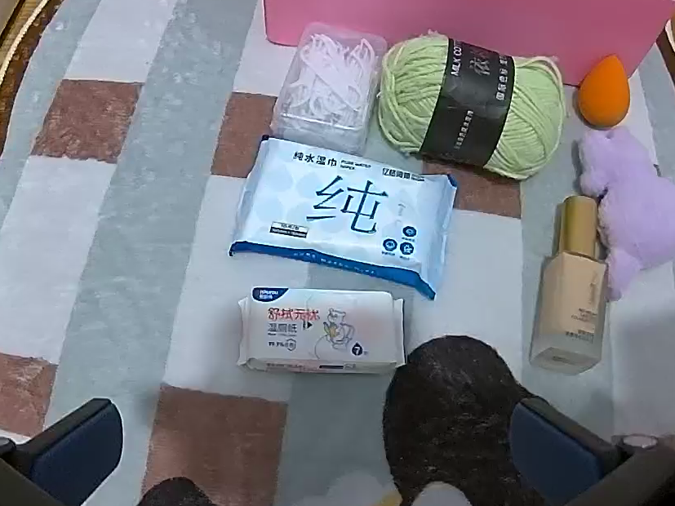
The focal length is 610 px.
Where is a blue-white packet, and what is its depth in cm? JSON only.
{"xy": [319, 206], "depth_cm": 35.7}
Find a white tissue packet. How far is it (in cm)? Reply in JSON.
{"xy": [287, 328], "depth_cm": 32.0}
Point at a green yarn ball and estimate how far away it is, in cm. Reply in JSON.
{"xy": [415, 63], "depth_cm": 34.1}
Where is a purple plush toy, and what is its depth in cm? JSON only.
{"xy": [650, 221], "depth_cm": 34.2}
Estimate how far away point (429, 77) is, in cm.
33.6
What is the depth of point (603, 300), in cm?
32.9
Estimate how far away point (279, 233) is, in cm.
34.7
